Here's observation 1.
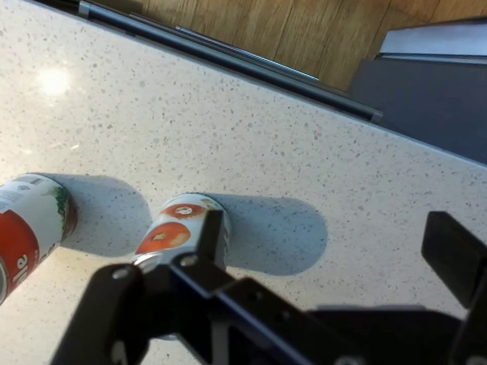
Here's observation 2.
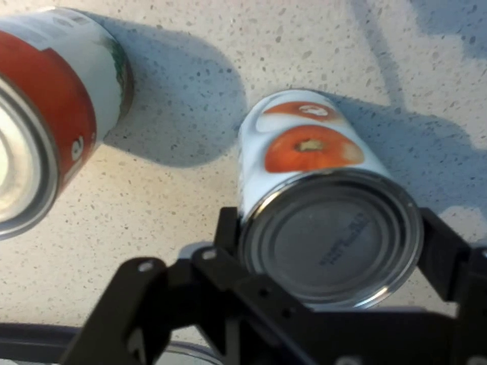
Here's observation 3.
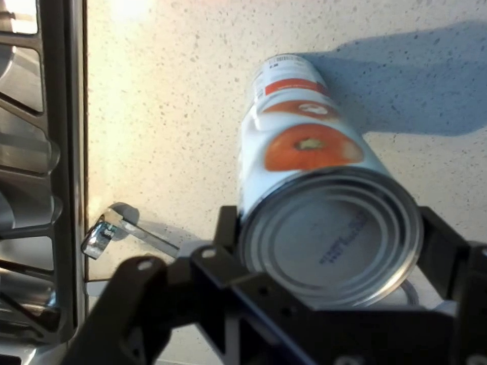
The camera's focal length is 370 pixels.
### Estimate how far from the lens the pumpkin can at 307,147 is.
approx. 15.1cm

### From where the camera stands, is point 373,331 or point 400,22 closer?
point 373,331

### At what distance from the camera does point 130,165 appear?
approx. 40.1cm

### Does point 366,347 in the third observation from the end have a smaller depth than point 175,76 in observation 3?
yes

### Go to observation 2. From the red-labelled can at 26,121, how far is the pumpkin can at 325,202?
approx. 10.7cm

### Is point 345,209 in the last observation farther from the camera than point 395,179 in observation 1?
no

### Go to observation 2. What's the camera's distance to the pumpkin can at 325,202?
approx. 14.0cm

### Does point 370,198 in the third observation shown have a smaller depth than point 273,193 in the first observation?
yes

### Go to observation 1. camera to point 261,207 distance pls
approx. 35.9cm

